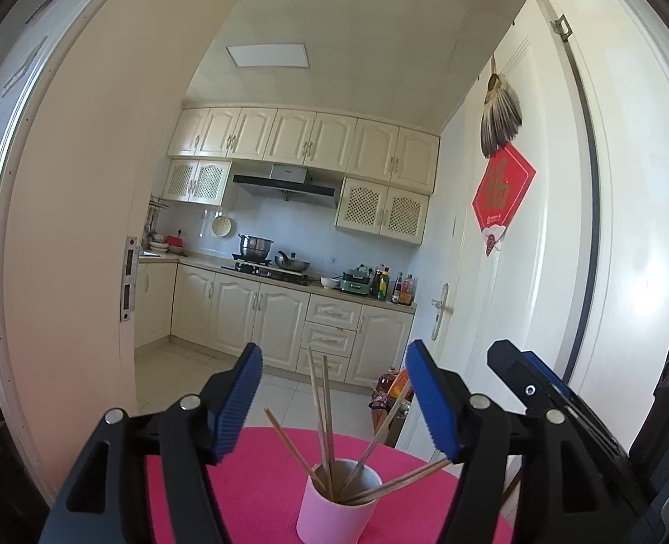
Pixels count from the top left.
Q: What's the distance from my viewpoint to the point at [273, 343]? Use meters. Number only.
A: 2.098
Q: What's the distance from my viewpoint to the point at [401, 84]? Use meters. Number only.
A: 1.575
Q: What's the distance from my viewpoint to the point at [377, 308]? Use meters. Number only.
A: 2.037
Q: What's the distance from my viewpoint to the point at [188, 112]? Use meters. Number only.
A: 2.250
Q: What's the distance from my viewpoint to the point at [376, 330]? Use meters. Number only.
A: 2.041
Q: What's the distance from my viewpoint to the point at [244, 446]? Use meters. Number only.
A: 0.373
